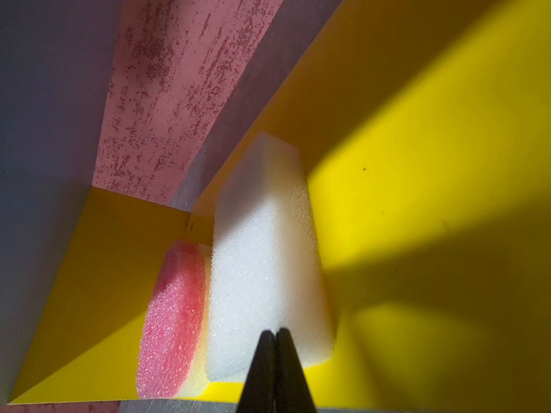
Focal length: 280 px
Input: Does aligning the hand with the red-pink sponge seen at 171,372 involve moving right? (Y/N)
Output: N
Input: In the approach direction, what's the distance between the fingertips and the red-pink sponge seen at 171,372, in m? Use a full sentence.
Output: Counting only the direction the gripper points, the red-pink sponge seen at 171,372 is ahead of the jaw tips by 0.05 meters.
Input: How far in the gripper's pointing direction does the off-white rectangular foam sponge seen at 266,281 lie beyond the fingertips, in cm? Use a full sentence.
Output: The gripper's remaining advance to be level with the off-white rectangular foam sponge seen at 266,281 is 2 centimeters.
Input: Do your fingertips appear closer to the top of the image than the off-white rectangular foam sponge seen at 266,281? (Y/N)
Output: N.
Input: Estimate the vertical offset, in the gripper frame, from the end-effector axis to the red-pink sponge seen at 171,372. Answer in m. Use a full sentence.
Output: The up/down offset of the red-pink sponge seen at 171,372 from the tool axis, in the end effector's frame, is 0.09 meters down.
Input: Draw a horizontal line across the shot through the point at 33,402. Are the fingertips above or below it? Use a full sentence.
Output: The fingertips appear above the point at 33,402 in the shot.
